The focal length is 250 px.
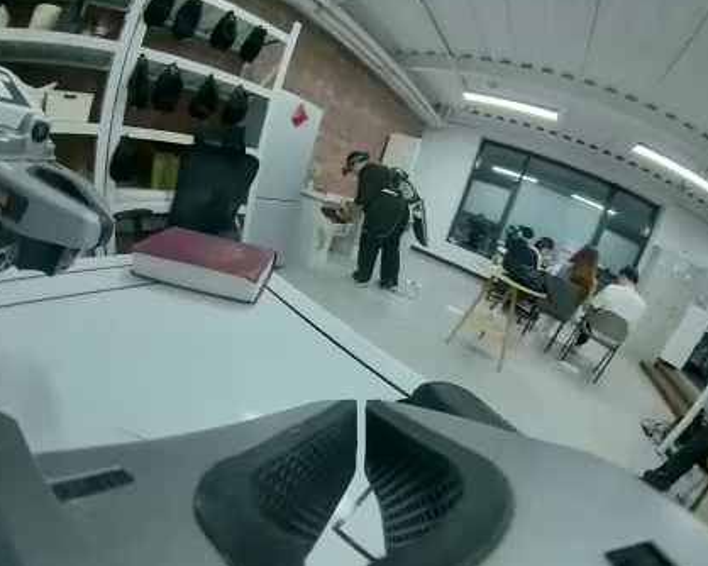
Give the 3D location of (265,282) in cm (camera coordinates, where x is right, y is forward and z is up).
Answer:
(-15.9, 44.6, 0.1)

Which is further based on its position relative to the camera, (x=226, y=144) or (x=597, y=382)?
(x=597, y=382)

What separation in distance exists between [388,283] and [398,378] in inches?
98.02

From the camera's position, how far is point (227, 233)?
1245 millimetres

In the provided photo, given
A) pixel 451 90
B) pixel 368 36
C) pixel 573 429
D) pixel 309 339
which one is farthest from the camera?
pixel 451 90

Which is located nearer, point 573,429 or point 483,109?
point 573,429

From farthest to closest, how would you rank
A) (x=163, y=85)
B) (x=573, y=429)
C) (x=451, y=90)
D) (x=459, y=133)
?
(x=459, y=133)
(x=451, y=90)
(x=573, y=429)
(x=163, y=85)

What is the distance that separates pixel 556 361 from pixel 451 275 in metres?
2.214

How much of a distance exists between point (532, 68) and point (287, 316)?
349.5cm

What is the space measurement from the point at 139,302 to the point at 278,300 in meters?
0.213

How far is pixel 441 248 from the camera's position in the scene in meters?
4.886

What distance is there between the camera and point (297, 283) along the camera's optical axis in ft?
7.653

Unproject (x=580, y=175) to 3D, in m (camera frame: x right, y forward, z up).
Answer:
(3.878, 3.267, 1.834)

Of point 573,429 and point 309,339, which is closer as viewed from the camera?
point 309,339

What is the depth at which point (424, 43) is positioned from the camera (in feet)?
7.526

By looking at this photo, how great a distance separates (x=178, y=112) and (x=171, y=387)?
1675 millimetres

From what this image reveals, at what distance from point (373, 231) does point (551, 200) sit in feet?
11.954

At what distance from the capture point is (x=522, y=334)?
262.8cm

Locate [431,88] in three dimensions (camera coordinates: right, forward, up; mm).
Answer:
(1248, 3479, 3209)

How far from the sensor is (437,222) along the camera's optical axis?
15.870ft

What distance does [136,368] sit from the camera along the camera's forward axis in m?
0.224

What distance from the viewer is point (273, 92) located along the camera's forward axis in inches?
58.23

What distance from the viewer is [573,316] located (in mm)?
2116
